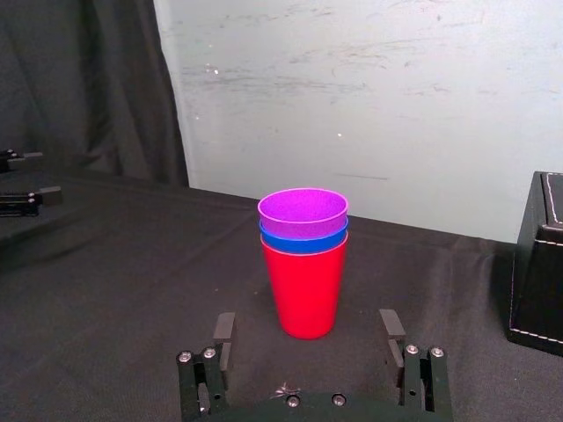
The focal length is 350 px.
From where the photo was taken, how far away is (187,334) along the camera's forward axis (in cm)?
28.1

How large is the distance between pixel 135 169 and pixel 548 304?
35.48 inches

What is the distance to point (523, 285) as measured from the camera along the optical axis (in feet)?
0.766

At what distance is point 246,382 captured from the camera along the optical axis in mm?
235

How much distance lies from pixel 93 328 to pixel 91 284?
0.075 metres

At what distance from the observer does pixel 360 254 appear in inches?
14.86

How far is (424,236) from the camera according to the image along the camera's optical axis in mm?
406

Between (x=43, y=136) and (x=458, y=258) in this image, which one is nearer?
(x=458, y=258)

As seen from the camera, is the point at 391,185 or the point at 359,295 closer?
the point at 359,295

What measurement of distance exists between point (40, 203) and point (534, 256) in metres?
0.431

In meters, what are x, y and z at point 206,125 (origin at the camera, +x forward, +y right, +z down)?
(0.906, -0.206, -0.239)

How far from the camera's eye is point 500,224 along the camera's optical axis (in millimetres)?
644

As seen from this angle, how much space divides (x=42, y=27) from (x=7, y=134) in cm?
23.0

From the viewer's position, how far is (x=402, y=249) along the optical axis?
1.259ft

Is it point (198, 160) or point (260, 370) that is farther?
point (198, 160)

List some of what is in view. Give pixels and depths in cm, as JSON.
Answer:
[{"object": "cups", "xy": [307, 334], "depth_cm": 26.5}, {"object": "box", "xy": [538, 265], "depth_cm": 22.2}, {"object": "red cup", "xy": [307, 285], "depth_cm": 23.8}]

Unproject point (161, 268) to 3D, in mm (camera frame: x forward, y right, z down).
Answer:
(375, -134, 56)

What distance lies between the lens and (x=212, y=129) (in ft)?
2.962
